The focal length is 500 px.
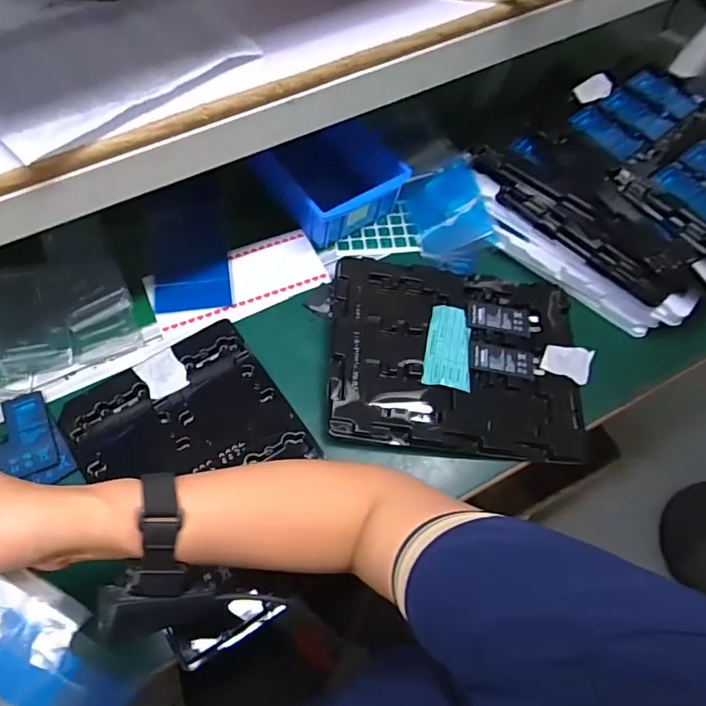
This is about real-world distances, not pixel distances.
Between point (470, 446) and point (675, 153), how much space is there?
410mm

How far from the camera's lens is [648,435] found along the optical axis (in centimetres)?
122.6

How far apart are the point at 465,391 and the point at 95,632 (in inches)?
16.35

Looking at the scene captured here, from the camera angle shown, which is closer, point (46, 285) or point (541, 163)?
point (46, 285)

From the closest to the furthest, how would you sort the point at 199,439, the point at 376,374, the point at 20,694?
the point at 20,694 → the point at 199,439 → the point at 376,374

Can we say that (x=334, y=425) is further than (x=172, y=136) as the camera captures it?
Yes

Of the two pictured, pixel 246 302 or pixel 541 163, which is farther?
pixel 541 163

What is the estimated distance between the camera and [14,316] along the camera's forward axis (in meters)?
0.52

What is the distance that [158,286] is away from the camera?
587 mm

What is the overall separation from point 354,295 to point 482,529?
34.7 cm

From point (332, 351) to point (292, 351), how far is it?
52 millimetres

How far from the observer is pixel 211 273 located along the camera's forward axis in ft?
2.01

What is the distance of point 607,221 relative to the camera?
2.083ft

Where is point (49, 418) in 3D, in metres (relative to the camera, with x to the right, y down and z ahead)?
(-0.317, 0.069, 0.476)

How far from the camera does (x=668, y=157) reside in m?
0.66

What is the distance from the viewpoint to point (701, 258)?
0.60 meters

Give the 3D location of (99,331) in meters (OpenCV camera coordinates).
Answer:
(-0.285, -0.022, 0.533)

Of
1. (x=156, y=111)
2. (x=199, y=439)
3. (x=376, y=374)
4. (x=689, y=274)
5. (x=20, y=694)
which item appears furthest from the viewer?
(x=689, y=274)

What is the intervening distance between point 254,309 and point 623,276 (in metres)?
0.41

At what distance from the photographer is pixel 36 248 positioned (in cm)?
53.5

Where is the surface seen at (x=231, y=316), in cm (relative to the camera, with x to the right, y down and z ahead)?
(-14.5, -3.8, 58.0)

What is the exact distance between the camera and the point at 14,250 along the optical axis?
52.4 cm

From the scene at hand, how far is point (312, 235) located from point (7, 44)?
1.130 feet
